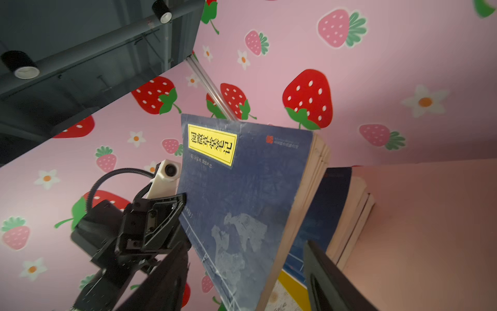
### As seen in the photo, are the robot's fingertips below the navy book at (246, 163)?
yes

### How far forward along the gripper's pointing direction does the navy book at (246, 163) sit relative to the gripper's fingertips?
7.1 cm

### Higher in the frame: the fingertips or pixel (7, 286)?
the fingertips

